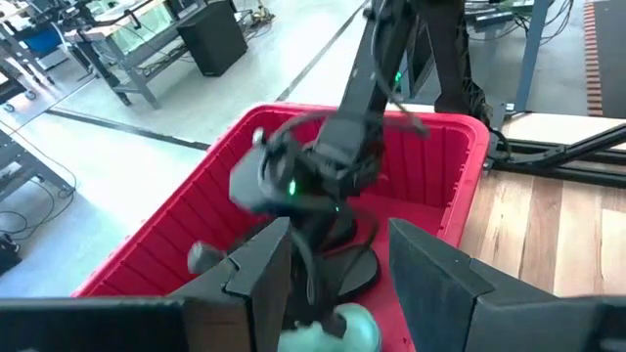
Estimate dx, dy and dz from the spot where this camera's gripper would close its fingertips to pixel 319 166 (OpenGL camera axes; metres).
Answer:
(-0.006, 0.031, -0.208)

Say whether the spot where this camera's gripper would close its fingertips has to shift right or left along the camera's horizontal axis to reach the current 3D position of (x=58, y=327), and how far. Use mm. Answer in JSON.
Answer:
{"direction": "left", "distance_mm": 38}

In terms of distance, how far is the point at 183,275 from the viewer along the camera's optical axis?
0.537 meters

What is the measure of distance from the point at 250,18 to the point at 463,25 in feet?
14.813

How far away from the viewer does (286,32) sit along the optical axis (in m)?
3.910

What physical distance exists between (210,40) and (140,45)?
0.752m

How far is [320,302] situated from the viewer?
299mm

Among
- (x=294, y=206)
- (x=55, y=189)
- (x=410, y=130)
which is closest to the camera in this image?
(x=294, y=206)

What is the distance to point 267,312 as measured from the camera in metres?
0.070

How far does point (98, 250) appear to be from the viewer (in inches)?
83.80

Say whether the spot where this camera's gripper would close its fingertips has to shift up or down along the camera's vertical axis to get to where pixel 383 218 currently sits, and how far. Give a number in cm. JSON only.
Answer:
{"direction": "down", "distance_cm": 5.5}

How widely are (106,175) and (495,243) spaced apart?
309.0 centimetres

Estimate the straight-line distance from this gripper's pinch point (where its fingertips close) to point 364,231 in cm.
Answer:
48.6

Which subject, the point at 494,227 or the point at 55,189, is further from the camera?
the point at 55,189

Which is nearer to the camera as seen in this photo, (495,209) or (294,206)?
(294,206)

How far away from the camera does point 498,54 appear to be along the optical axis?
2.381 m

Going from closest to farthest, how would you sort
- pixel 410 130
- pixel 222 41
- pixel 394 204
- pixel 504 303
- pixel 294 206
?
pixel 504 303 → pixel 294 206 → pixel 410 130 → pixel 394 204 → pixel 222 41

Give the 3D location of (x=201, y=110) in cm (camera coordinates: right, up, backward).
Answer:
(-111.2, 66.5, -310.0)

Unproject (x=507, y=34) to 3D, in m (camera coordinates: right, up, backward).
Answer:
(1.550, 1.164, -2.531)

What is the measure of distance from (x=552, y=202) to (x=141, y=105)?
398.5 centimetres

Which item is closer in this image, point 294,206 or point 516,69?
point 294,206

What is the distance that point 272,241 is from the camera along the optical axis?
85mm

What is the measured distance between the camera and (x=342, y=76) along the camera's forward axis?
9.196ft

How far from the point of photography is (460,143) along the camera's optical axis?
17.66 inches

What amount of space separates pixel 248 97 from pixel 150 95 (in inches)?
47.98

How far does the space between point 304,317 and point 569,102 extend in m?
2.266

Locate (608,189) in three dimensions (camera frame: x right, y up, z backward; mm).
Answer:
(502, -18, -535)
